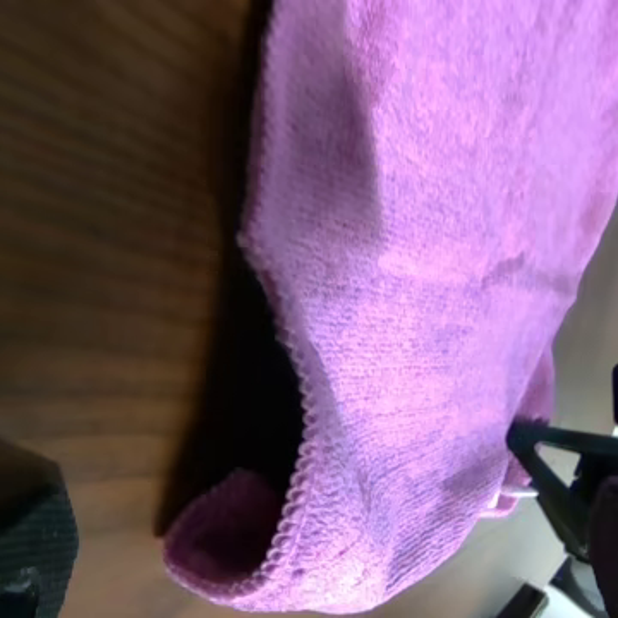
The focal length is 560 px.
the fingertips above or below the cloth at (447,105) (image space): below
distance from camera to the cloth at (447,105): 15.9 cm
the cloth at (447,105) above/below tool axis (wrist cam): up: 5.5 cm
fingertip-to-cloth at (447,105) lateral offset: right: 3.7 cm
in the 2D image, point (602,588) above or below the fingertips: below
